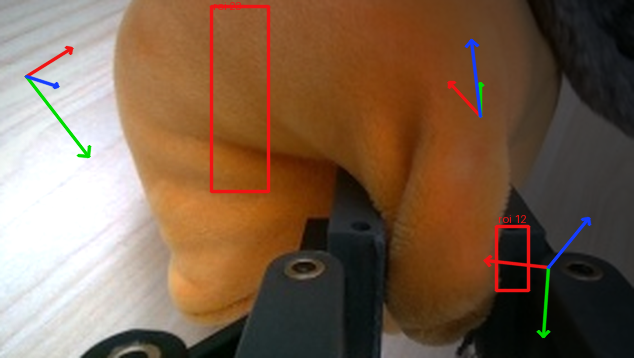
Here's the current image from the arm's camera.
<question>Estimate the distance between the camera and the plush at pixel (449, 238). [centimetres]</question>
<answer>Around 7.1 centimeters.</answer>
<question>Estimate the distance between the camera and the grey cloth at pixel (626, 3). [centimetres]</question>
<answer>Around 11.2 centimeters.</answer>
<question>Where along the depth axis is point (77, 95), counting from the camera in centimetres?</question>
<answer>Around 18.0 centimeters.</answer>
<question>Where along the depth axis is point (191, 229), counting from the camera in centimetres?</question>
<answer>Around 11.0 centimeters.</answer>
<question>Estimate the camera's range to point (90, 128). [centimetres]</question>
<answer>Around 17.4 centimeters.</answer>
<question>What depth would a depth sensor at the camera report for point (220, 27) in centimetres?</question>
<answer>Around 8.6 centimeters.</answer>
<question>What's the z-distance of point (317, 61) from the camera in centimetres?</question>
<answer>Around 7.6 centimeters.</answer>
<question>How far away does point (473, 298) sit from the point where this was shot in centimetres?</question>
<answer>Around 7.2 centimeters.</answer>
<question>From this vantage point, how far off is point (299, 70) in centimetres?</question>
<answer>Around 7.8 centimeters.</answer>
